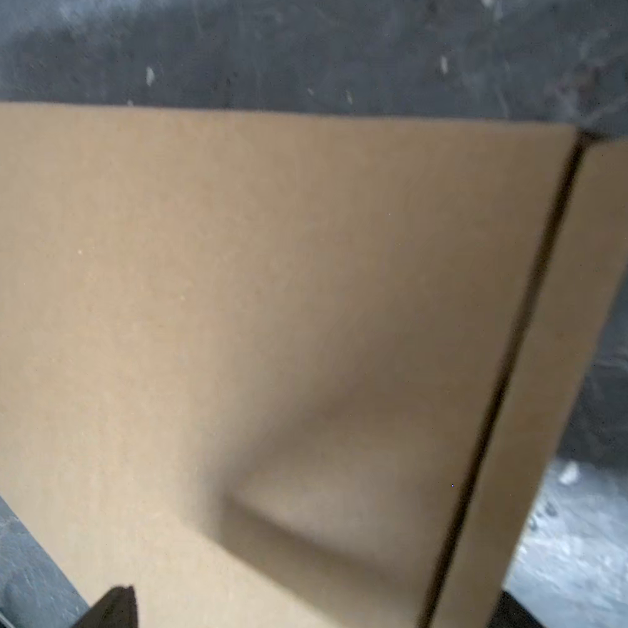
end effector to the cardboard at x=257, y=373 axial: 0.019m
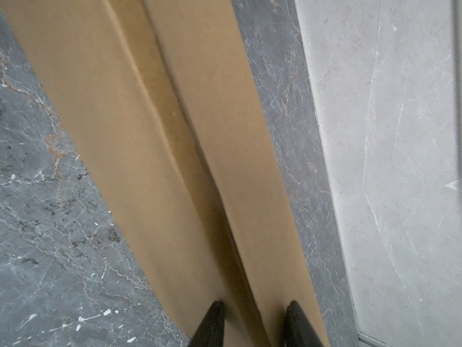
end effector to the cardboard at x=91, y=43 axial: 0.025m
